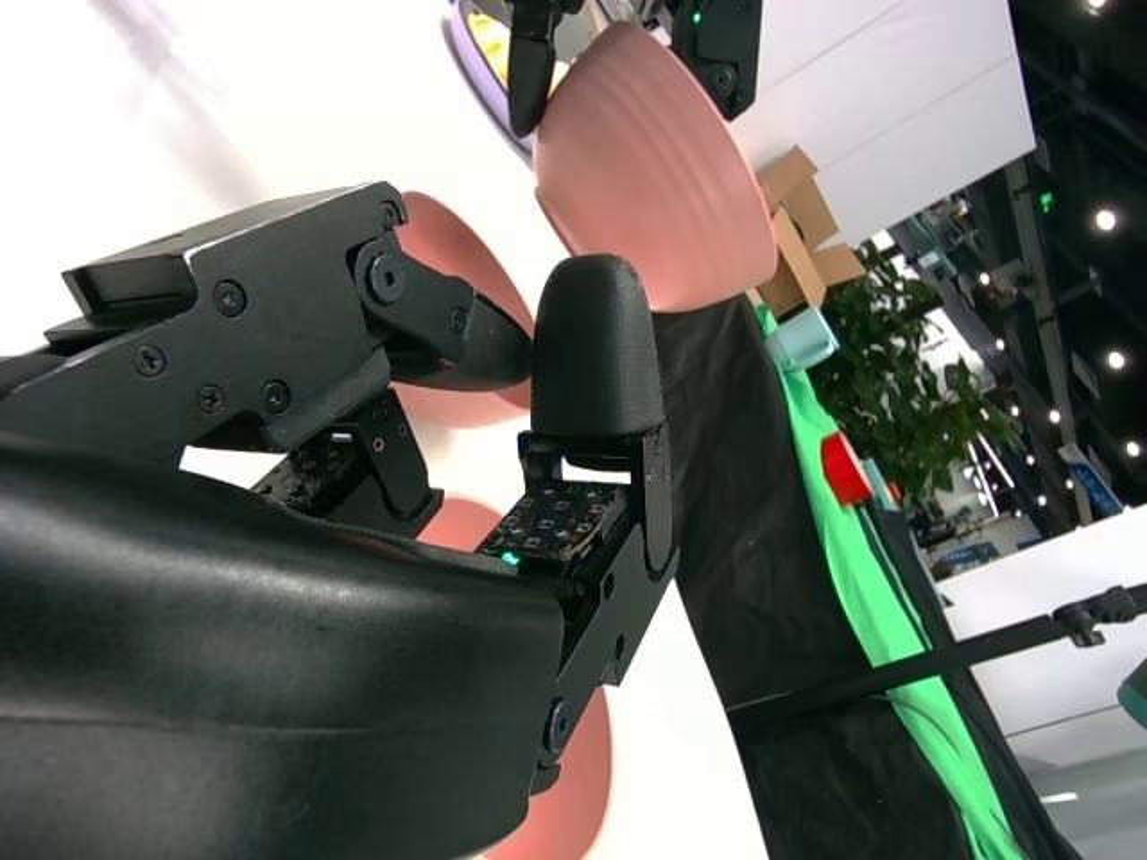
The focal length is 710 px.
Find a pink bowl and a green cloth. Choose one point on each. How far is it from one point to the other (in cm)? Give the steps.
Pink bowl: pixel (647, 180), depth ≈ 26.7 cm
Green cloth: pixel (886, 631), depth ≈ 83.3 cm
Difference in the image plane ≈ 47.3 cm
Depth difference = 83.3 − 26.7 = 56.6 cm
Distance = √(difference in the image plane² + depth difference²) = √(47.3² + 56.6²) = 73.8 cm
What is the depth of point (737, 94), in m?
0.272
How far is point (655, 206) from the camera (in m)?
0.271
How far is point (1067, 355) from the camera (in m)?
4.032
